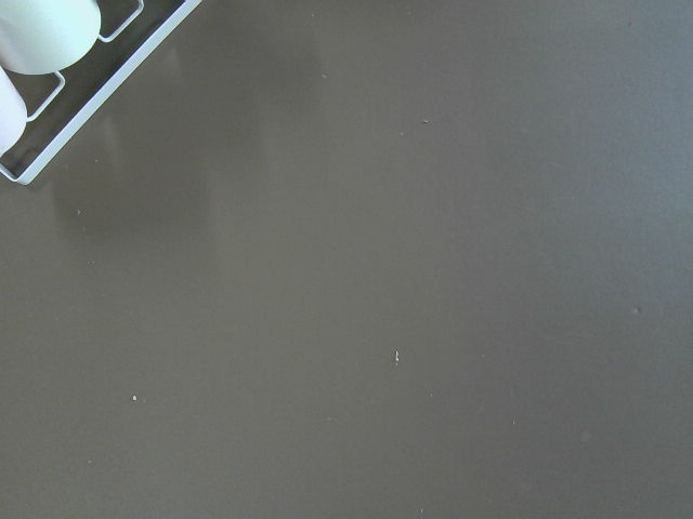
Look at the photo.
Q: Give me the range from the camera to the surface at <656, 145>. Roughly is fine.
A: 42 centimeters
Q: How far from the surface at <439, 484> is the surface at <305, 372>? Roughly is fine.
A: 14 centimeters
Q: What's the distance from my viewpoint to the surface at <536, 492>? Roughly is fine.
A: 40 centimeters
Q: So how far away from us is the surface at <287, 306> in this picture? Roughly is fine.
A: 40 centimeters
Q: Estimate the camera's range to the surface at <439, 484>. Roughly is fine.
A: 40 centimeters
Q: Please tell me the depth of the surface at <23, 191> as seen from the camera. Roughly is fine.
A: 39 centimeters
